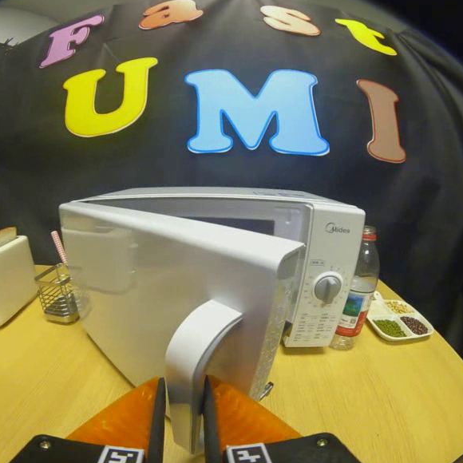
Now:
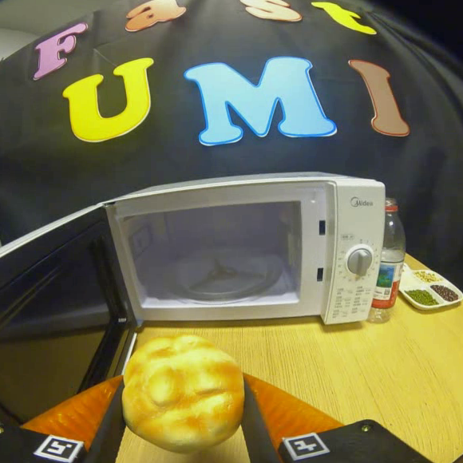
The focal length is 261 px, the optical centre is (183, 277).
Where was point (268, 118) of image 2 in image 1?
[261, 131]
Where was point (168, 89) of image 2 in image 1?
[167, 91]
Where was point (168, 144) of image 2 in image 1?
[155, 146]
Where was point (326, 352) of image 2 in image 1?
[282, 374]
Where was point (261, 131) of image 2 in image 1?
[251, 143]
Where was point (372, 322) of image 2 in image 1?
[334, 349]
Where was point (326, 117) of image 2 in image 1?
[320, 136]
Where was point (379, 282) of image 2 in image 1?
[346, 311]
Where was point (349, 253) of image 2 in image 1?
[317, 279]
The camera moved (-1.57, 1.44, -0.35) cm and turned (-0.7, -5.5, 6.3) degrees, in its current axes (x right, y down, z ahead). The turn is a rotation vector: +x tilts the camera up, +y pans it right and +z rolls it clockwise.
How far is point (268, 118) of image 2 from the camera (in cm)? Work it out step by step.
In image 1: (261, 131)
Lens distortion: too large to triangulate
Depth by eye ≈ 50.9 cm
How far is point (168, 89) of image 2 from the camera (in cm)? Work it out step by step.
In image 1: (167, 91)
Lens distortion: too large to triangulate
Depth by eye ≈ 53.5 cm
